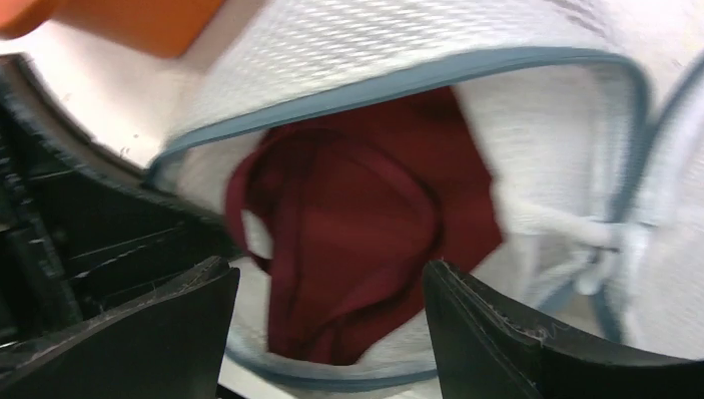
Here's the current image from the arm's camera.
In this image, the depth of the spot at <74, 106> is roughly 321 millimetres.
As far as I can tell, the spot at <339, 102> is 127 millimetres from the camera.
From the lens, the spot at <449, 273> is about 126 millimetres away.
The estimated depth of the spot at <624, 337> from the camera is 172 millimetres.
The distance from the camera to the spot at <252, 269> comes out to 189 millimetres.
